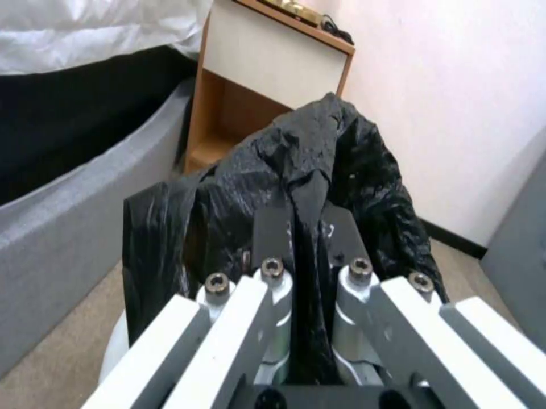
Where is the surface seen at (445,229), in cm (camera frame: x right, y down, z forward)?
(75.2, 8.4, 120.2)

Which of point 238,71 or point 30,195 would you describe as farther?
point 238,71

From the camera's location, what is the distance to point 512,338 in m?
0.07

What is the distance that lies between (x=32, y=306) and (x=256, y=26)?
2.117 feet

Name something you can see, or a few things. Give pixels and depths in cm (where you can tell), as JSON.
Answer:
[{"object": "trash bin", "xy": [364, 170]}, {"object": "wooden nightstand", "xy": [267, 57], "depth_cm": 75.2}]

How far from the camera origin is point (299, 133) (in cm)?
14.8

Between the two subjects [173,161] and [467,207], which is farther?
[467,207]

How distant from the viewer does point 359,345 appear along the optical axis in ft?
0.29

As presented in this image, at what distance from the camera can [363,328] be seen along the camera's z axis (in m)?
0.09

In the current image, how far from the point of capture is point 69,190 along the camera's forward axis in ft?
1.43

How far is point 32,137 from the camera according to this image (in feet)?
1.23

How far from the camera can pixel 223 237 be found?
0.13m

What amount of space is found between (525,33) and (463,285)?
0.69 meters

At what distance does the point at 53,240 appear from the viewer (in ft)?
1.34

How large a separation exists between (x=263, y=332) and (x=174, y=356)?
2.3 centimetres

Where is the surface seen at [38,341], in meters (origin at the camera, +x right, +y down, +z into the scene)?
(-0.379, 0.168, 0.449)

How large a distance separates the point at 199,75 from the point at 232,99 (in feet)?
1.09

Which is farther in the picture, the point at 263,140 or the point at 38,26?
the point at 38,26
